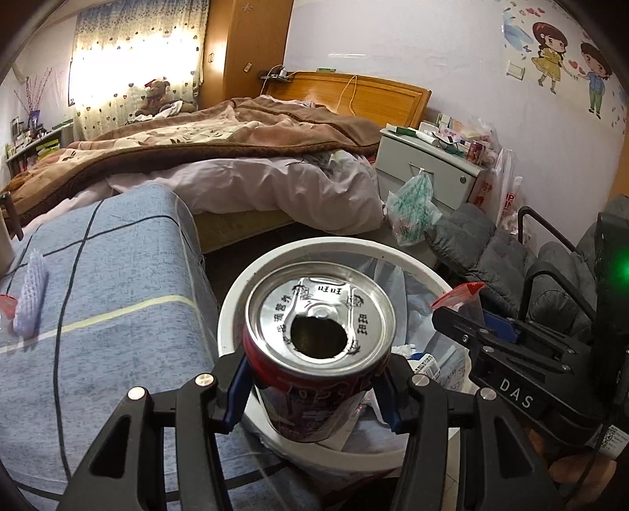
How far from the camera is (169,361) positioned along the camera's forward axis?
14.3 centimetres

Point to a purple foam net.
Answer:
[32, 283]

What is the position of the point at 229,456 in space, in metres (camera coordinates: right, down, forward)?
(-0.048, 0.111, 0.106)

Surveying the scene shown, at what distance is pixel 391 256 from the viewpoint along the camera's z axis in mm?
274

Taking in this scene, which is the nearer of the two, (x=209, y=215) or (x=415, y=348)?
(x=415, y=348)

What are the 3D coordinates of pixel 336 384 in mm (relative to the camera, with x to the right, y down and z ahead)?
(8, 36, 70)

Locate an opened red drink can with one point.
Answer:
(319,354)

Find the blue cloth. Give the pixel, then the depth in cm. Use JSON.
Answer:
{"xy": [118, 298], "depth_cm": 16.8}

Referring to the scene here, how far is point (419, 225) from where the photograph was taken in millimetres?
740

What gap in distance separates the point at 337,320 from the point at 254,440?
0.12 metres

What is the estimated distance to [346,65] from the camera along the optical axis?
1179 mm

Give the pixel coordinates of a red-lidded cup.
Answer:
[6, 305]

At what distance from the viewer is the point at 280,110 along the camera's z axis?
47.19 inches

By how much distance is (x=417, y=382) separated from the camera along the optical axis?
0.239 feet

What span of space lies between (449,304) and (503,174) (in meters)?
0.97

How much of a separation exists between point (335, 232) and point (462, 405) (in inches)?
33.31

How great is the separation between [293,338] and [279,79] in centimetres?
207.4

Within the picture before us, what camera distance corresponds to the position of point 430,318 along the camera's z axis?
0.820 ft

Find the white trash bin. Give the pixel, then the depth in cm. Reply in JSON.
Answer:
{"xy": [236, 303], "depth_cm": 19.2}

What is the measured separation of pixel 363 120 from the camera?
958 millimetres

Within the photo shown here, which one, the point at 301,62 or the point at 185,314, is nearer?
the point at 185,314

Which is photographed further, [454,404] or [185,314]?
[185,314]
